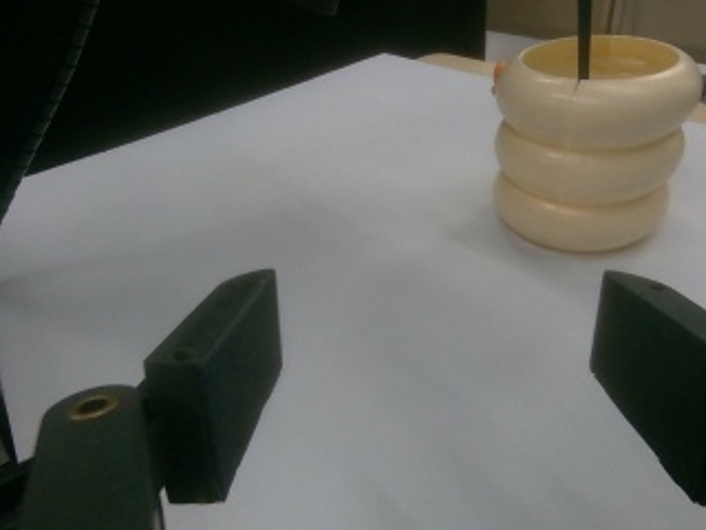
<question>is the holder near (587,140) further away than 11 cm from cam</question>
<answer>yes</answer>
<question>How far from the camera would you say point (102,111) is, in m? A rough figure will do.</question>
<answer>Estimated at 0.78 m.</answer>
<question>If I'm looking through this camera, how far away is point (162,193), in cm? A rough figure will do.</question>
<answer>Looks like 41 cm.</answer>
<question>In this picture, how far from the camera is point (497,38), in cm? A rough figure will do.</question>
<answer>That's 159 cm.</answer>
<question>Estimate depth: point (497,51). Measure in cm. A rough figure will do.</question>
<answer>Looks like 161 cm.</answer>
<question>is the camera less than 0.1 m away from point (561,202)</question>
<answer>no</answer>
